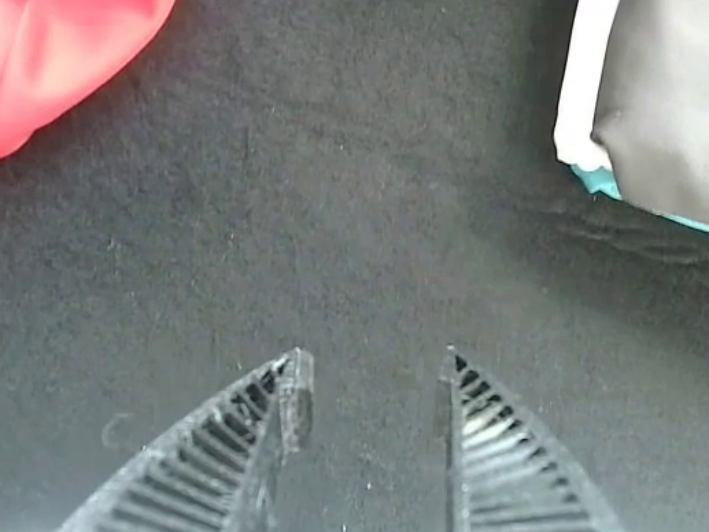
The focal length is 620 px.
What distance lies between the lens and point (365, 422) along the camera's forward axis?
0.763ft

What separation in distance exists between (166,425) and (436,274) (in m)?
0.116

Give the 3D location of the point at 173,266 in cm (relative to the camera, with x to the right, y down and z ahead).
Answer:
(-6.8, 0.0, 23.1)

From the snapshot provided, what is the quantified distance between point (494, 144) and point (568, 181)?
3.4cm

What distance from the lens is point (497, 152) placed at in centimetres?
26.0

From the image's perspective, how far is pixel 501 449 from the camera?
102mm

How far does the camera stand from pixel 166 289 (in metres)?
0.229

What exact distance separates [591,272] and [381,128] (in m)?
0.103

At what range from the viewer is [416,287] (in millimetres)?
245

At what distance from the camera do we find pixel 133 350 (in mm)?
223

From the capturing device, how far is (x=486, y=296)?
249 mm

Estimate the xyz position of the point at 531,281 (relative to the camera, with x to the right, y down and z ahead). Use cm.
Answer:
(7.1, 0.6, 25.3)

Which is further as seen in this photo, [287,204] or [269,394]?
[287,204]

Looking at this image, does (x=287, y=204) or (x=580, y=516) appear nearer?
(x=580, y=516)

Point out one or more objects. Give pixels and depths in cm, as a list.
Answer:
- red shirt (28, 41): 21.2 cm

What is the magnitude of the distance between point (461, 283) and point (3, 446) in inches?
6.95

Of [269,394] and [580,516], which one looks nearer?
[580,516]

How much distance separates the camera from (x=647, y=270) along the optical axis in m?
0.262
